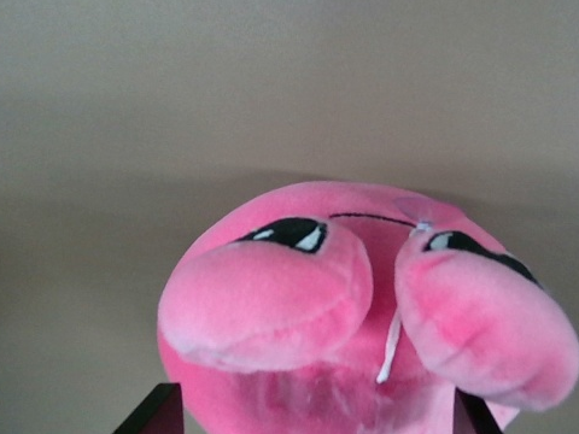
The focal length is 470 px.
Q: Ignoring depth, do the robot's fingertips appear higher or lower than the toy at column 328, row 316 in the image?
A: lower
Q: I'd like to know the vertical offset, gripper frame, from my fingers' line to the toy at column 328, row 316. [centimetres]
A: 4.2 centimetres up
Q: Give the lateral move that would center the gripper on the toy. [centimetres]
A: 0.4 centimetres right
